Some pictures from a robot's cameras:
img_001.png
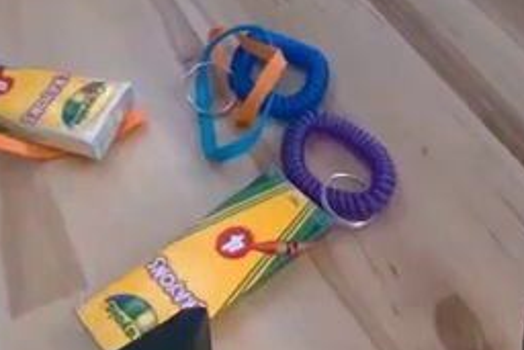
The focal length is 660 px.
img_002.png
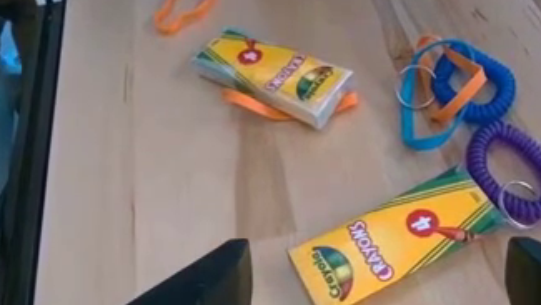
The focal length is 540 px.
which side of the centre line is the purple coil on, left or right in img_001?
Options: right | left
right
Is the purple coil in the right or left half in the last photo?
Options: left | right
right
